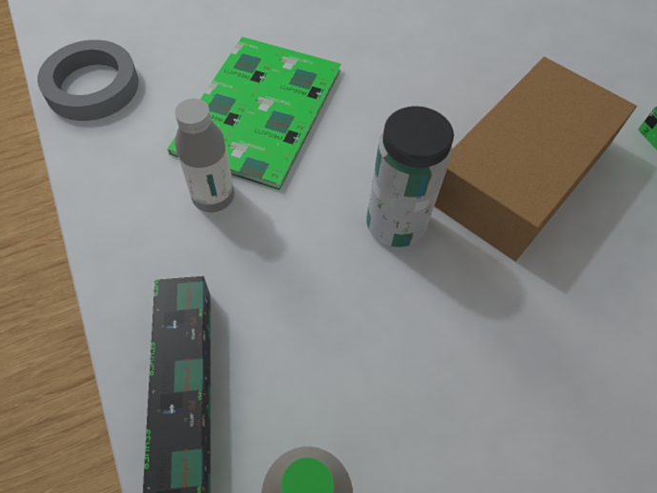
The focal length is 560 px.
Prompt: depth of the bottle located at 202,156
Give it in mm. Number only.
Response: 514

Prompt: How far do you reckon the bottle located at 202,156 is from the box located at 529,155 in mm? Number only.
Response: 316

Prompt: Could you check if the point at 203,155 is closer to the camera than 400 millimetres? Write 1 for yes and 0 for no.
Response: 0

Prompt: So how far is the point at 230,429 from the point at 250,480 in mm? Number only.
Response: 45

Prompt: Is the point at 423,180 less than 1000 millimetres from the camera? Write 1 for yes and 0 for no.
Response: 1

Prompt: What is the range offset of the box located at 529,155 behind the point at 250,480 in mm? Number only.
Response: 93

